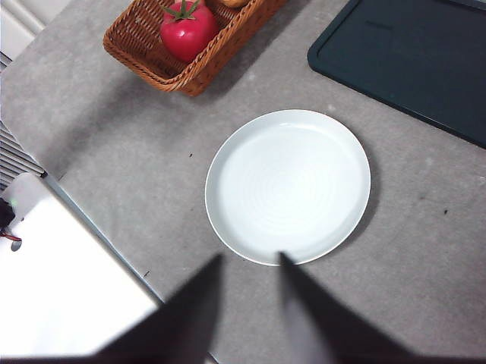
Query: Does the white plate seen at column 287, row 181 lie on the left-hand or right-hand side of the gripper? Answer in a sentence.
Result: The white plate seen at column 287, row 181 lies to the gripper's right.
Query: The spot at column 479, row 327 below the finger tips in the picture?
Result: Yes.
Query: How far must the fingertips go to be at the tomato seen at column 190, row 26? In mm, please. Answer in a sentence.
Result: The separation between the fingertips and the tomato seen at column 190, row 26 measures 408mm.
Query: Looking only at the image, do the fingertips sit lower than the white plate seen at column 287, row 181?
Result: Yes.
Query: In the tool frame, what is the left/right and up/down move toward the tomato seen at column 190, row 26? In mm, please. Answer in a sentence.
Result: The in-plane displacement from the gripper axis to the tomato seen at column 190, row 26 amounts to 77mm to the left and 98mm up.
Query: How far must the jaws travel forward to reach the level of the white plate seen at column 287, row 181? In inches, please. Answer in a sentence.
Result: In the gripper's forward direction, the gap from the tips to the white plate seen at column 287, row 181 measures 10.2in.
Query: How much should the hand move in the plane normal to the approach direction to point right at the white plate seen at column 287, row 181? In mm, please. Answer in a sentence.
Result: To line the gripper up with the white plate seen at column 287, row 181 in its own frame, it should move 44mm to the right and 70mm down.
